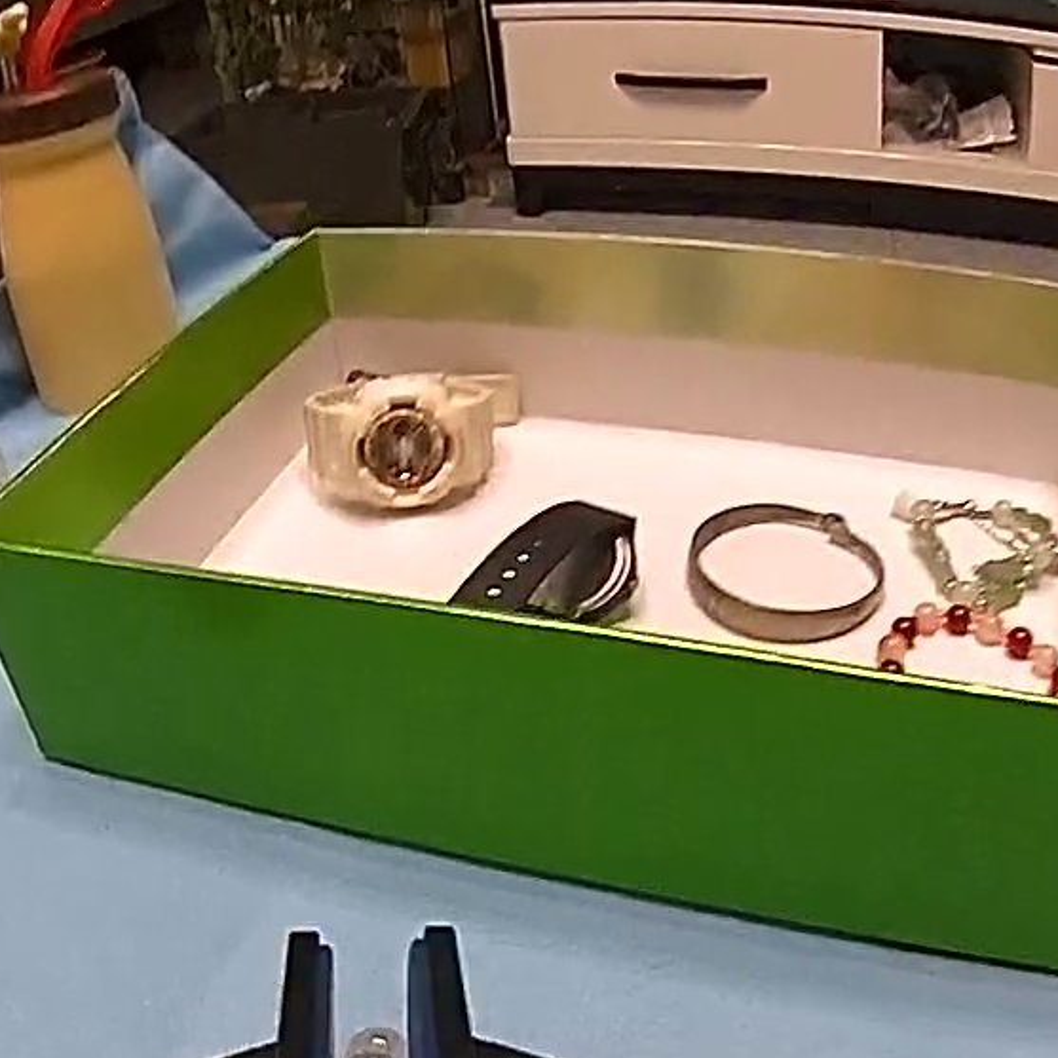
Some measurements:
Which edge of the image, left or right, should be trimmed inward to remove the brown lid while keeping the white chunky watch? left
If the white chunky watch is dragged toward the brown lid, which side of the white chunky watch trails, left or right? right
